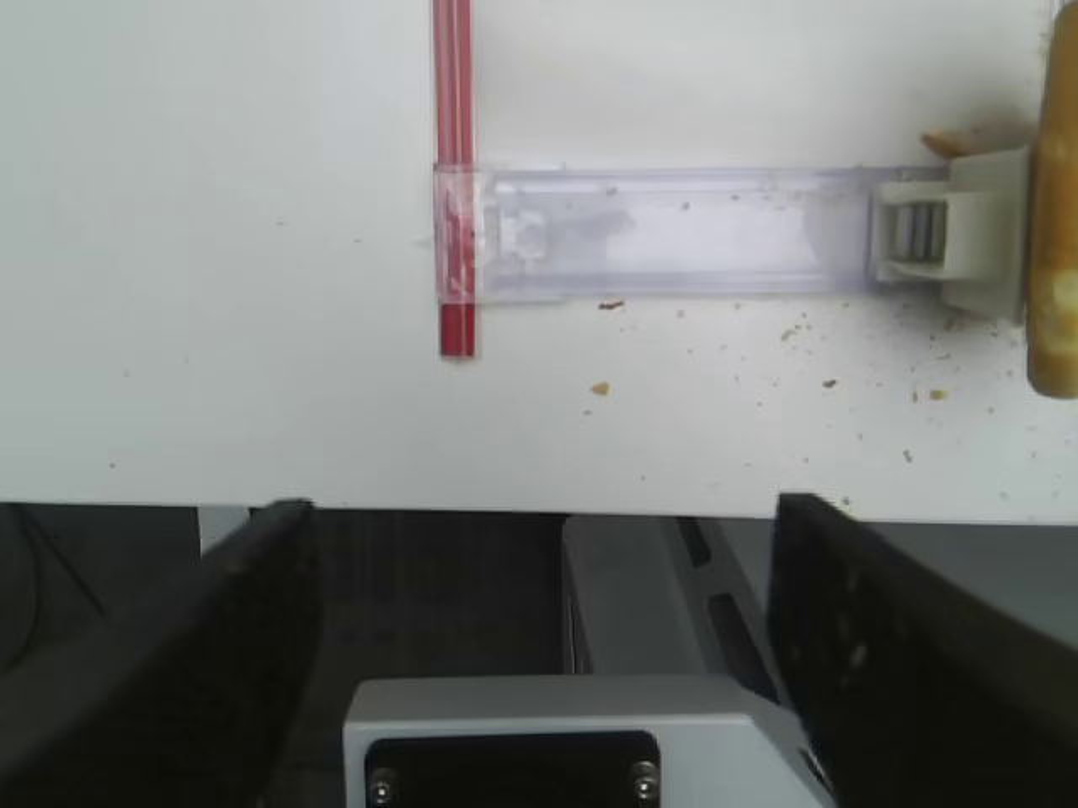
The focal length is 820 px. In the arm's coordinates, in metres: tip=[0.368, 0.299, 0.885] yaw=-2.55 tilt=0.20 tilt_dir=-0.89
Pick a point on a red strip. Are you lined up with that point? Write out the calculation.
Red strip: at (458, 34)
Spot straight below the gripper: (547, 387)
Error right in the image ≈ -0.024 m
Error up in the image ≈ 0.098 m
Image right, in the arm's axes = (cos(yaw), sin(yaw)) = (cos(-2.55), sin(-2.55)) = (-0.830, -0.558)
Image up, in the arm's axes = (-sin(yaw), cos(yaw)) = (0.558, -0.830)
Move = error right × image right + error up × image up = -0.024 × (-0.830, -0.558) + 0.098 × (0.558, -0.830) = (0.075, -0.068) m
New position = tip + move = (0.368, 0.299) + (0.075, -0.068) = (0.443, 0.231) m
Distance to move = √(0.075² + (-0.068)²) = 0.101 m
Lined up (within 0.02 m)? 0.101 ≥ 0.02, so no
